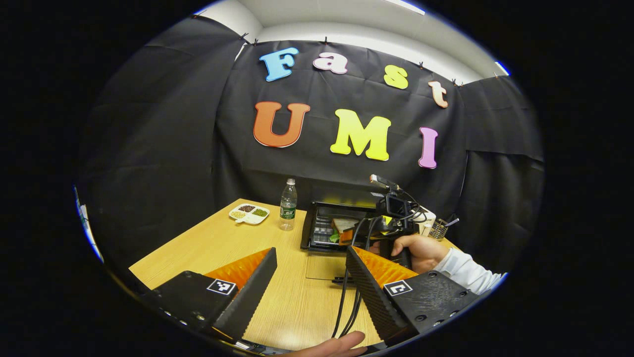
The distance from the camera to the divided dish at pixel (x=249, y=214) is 59.6cm.
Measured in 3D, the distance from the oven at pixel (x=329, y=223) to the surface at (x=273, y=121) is 64.2cm.
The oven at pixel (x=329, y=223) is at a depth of 57.7cm.
